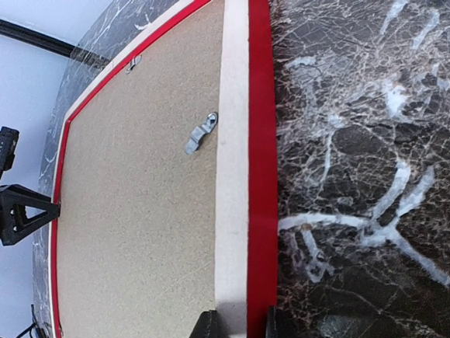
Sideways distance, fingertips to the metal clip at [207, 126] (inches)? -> 0.7 left
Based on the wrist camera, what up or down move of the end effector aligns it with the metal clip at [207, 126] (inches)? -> 2.3 up
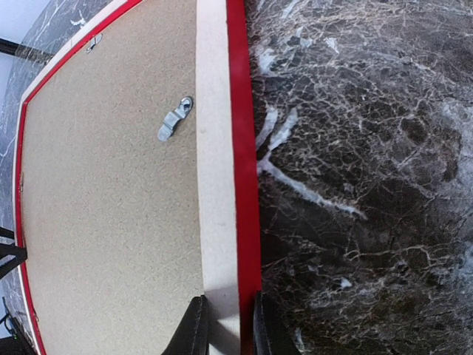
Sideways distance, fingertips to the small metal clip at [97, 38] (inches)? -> 4.3 left
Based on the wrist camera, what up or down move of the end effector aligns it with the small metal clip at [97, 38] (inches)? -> 4.7 up
